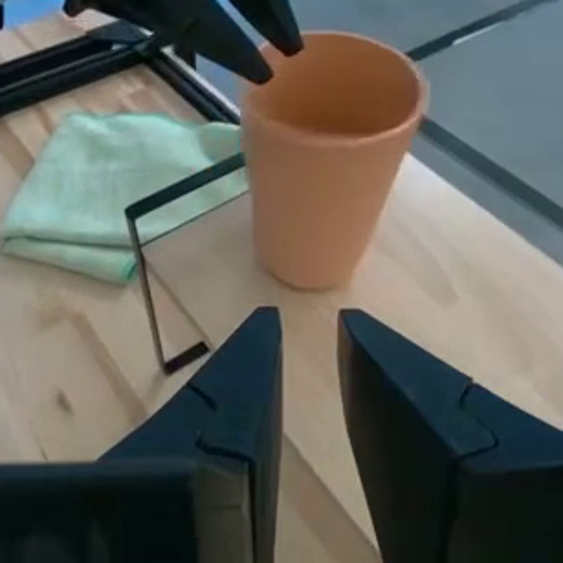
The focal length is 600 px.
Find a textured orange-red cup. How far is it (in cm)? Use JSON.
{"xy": [332, 114], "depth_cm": 30.8}
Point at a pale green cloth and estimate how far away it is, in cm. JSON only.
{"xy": [112, 158], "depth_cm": 61.4}
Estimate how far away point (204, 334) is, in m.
0.328
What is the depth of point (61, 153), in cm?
62.0
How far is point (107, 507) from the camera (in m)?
0.034
